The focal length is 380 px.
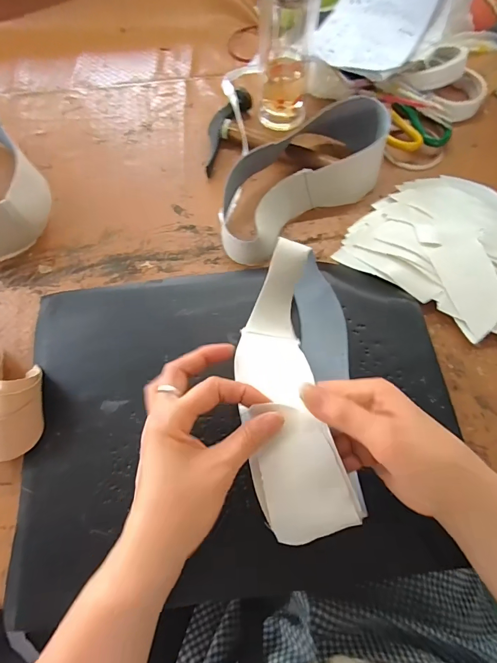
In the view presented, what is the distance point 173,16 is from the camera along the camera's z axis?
0.687m

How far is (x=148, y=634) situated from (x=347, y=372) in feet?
0.869

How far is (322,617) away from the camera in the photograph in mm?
344

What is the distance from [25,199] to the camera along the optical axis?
0.453 m

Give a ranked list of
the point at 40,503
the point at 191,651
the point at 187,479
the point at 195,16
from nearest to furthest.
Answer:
the point at 187,479, the point at 40,503, the point at 191,651, the point at 195,16

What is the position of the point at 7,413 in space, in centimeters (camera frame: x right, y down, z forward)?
(-21.6, 7.3, 33.8)

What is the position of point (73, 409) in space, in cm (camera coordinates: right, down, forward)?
(-17.5, 7.8, 37.6)

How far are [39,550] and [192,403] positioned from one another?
0.208 m

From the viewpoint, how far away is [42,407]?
0.371m

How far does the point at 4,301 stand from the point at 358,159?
46.1 cm

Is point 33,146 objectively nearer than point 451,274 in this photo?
No

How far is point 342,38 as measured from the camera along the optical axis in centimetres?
53.2

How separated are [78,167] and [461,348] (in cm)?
54.8

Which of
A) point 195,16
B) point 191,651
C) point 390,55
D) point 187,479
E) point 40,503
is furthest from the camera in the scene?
point 195,16

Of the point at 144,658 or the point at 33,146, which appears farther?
the point at 33,146

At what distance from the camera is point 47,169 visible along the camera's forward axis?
20.73 inches

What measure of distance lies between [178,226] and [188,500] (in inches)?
13.96

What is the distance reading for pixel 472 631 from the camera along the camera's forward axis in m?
0.379

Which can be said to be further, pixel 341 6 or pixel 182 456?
pixel 341 6

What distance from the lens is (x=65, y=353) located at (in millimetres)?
396

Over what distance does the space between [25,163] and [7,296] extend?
16.9 centimetres

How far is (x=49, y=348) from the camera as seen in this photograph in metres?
0.398

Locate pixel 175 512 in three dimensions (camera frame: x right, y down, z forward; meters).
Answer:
(-0.045, 0.111, 0.232)
